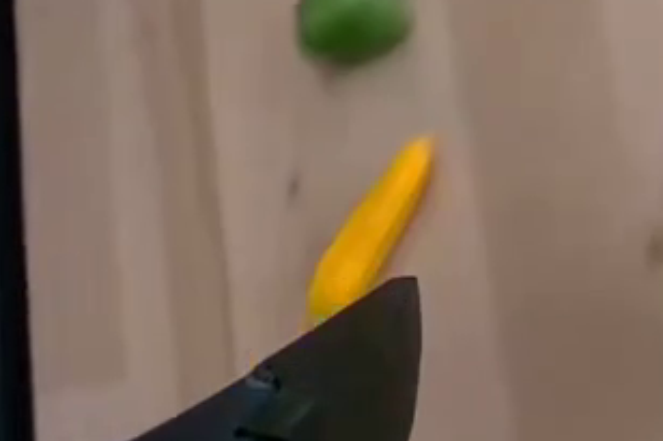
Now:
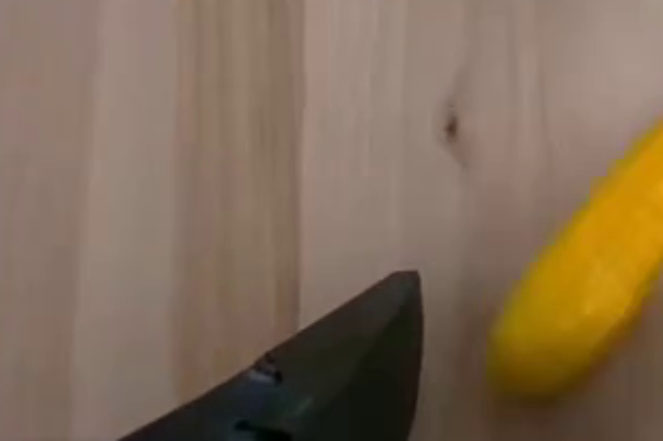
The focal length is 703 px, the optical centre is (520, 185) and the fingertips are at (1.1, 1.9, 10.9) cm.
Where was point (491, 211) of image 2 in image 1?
[316, 230]
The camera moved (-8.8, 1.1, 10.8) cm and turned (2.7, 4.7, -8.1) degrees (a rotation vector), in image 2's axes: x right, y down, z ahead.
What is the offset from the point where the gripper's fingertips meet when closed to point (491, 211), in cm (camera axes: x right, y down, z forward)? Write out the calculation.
Same point in image 1: (316, 230)
Lens distortion: small
Corrected for the turn = (316, 230) rotated by (-2.7, -4.7, 8.1) degrees = (244, 231)
Parallax in x = 244 − 491 = -247 px
Pixels from centre = 244 − 520 = -276 px
Depth = (focal length × move right − pixels from centre × move ahead) / parallax = (703 × (-8.8) − (-276) × 10.8) / (-247) = (-6186.4 − (-2980.8)) / (-247) = -3205.6 / (-247) = 13.0 cm
Right of the camera = (x − centre x) × depth / focal length = (491 − 520) × 13.0 / 703 = -0.5 cm
Down from the camera = (y − centre y) × depth / focal length = (211 − 185) × 13.0 / 703 = 0.5 cm
Offset = (right, down, depth) − fingertips = (-0.5, 0.5, 13.0) − (1.1, 1.9, 10.9) = (-1.6, -1.4, 2.1) cm
Between the fingers? no
